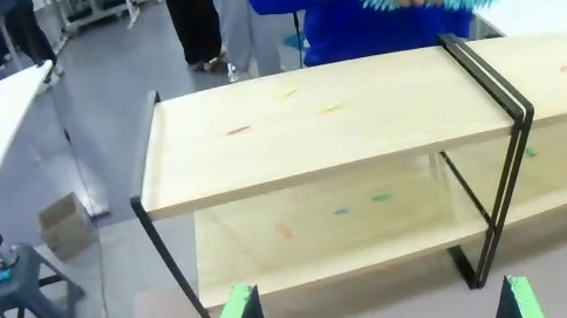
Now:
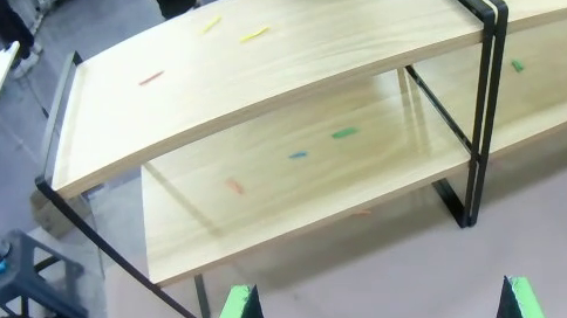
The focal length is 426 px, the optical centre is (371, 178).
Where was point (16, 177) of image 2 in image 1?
[25, 192]
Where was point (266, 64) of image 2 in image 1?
[340, 135]
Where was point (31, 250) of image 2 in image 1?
[37, 265]
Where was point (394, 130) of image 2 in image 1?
[424, 199]
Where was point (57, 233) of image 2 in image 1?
[63, 254]
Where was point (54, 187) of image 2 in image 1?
[145, 209]
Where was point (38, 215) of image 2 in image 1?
[45, 233]
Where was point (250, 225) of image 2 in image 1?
[296, 267]
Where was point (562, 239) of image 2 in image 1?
[558, 304]
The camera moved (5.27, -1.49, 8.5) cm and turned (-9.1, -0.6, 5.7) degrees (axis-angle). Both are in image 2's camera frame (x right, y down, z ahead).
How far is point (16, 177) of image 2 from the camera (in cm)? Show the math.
Match in image 1: (25, 192)
Lens distortion: too large to triangulate
Depth ≈ 203.4 cm
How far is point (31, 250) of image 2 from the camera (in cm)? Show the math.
Match in image 1: (37, 265)
Lens distortion: too large to triangulate
Depth ≈ 126.8 cm
